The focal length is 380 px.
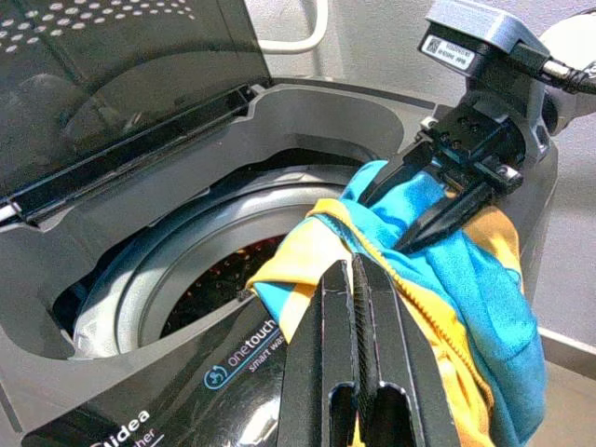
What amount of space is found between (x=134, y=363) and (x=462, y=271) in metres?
0.191

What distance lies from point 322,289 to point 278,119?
47.0 centimetres

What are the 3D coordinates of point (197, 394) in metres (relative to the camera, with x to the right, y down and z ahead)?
(-0.052, 0.087, 0.187)

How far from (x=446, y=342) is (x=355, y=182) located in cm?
13.8

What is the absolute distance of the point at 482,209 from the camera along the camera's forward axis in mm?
247

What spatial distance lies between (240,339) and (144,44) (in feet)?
1.277

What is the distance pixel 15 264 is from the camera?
342 millimetres

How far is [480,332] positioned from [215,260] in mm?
441

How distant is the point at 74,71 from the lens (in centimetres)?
39.5

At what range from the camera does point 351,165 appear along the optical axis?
20.19 inches

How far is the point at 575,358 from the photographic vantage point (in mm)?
862

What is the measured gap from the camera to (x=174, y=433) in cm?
17.5

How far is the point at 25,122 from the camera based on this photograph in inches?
14.73

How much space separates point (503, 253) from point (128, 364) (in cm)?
23.3

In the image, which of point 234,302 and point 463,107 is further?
point 463,107

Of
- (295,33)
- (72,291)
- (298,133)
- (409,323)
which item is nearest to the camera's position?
(409,323)

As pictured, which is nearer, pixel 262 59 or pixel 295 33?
pixel 262 59

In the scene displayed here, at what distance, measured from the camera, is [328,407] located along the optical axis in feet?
0.215

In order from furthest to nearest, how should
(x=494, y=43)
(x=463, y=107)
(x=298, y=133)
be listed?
(x=298, y=133) → (x=463, y=107) → (x=494, y=43)

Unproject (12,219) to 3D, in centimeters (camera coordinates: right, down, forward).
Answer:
(-28.1, -0.1, 36.1)

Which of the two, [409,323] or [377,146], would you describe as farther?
[377,146]

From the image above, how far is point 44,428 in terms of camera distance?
0.176 meters

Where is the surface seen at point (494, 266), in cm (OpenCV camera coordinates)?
(11.6, 2.8, 22.6)
